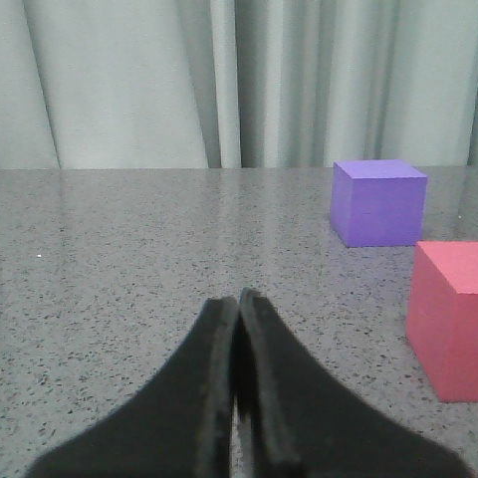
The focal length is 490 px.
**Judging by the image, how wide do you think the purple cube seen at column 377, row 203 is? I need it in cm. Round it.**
~8cm

